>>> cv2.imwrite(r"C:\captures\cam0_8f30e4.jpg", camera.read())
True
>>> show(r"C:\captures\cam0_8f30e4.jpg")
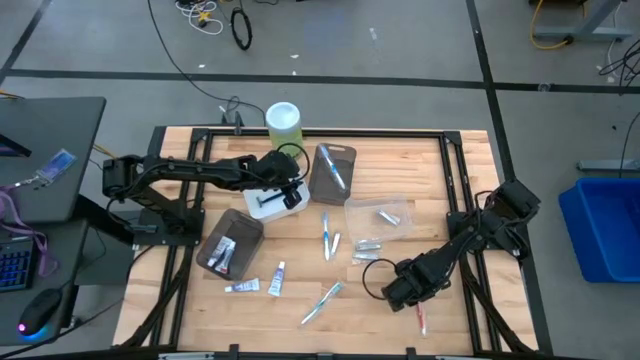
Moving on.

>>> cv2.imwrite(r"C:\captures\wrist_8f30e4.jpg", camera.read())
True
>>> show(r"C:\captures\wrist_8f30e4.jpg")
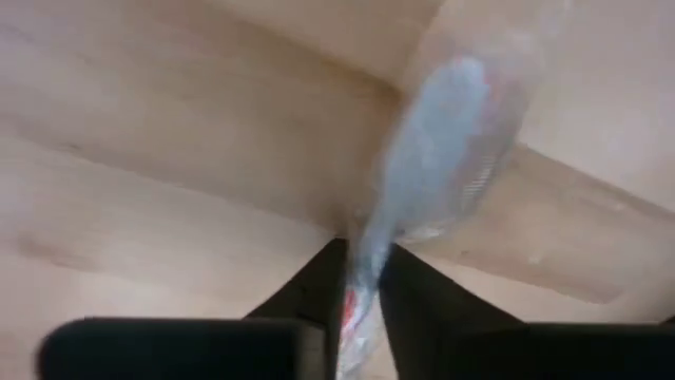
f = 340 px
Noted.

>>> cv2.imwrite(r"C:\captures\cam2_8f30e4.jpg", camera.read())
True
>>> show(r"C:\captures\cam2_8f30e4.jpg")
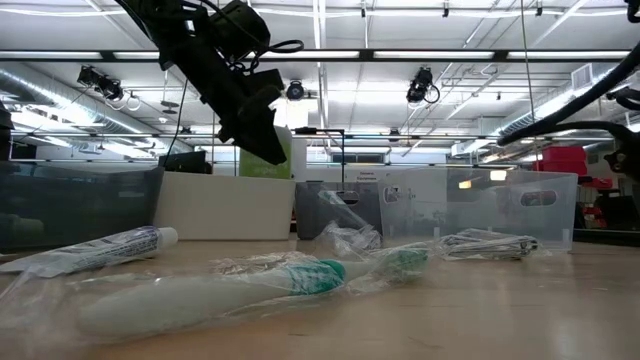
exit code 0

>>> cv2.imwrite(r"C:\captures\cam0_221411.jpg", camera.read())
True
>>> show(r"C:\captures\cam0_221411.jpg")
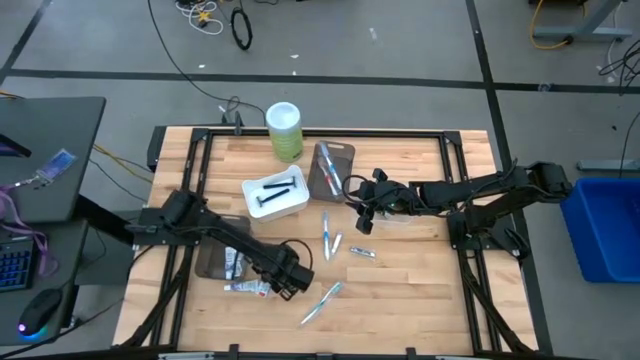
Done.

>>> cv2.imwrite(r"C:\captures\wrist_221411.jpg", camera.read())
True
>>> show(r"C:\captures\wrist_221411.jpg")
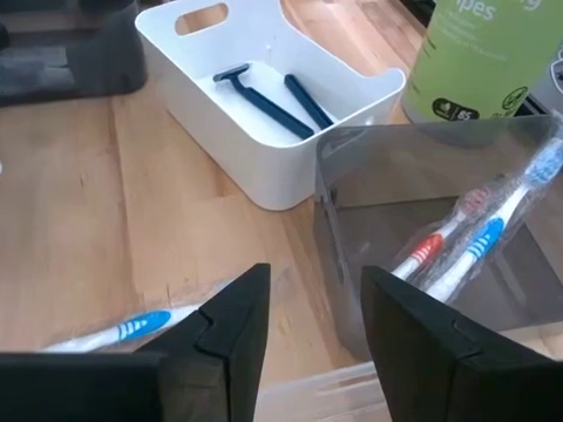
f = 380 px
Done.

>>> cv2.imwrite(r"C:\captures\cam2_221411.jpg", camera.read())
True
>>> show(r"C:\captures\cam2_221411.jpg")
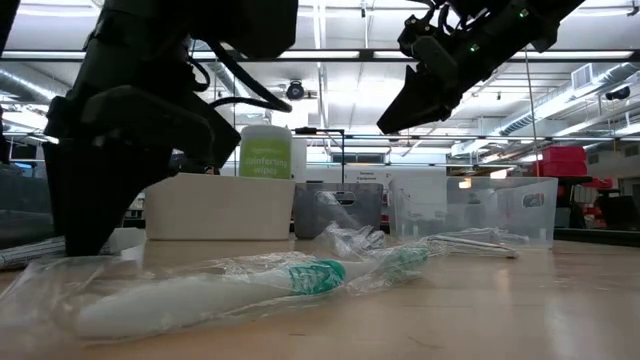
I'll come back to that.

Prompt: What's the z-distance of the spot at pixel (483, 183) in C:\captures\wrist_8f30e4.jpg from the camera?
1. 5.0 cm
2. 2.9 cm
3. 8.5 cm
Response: 3

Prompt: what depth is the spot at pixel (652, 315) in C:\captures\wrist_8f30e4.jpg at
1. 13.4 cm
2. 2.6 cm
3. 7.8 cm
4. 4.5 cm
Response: 1

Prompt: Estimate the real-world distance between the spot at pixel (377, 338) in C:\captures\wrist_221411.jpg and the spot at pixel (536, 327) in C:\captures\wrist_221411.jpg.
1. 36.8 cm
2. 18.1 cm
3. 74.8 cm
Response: 2

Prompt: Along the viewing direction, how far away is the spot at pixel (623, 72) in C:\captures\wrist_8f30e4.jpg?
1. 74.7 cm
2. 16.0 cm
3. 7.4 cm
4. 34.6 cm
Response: 3

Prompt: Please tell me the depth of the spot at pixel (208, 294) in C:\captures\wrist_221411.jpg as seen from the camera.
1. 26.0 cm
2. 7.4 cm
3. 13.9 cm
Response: 1

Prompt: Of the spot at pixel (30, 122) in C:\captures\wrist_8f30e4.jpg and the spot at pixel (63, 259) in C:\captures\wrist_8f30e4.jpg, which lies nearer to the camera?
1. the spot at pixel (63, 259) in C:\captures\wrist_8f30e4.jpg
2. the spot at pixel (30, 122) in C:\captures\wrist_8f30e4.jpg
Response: 2

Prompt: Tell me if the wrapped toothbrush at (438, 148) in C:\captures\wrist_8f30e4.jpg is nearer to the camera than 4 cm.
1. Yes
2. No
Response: 2

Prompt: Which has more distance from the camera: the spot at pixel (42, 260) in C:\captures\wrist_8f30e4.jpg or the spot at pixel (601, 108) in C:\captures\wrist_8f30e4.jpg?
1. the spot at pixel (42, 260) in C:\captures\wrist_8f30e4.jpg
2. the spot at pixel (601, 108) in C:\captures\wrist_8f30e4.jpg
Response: 1

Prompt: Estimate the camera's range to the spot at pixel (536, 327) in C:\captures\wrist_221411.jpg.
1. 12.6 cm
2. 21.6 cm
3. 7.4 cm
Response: 2

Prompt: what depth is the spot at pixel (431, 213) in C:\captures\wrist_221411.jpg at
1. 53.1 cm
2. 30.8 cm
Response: 2

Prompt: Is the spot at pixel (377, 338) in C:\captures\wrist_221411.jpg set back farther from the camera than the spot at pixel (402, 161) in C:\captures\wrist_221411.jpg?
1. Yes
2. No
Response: 2

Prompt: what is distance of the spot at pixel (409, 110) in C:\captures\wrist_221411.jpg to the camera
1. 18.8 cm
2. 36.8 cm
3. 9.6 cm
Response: 2

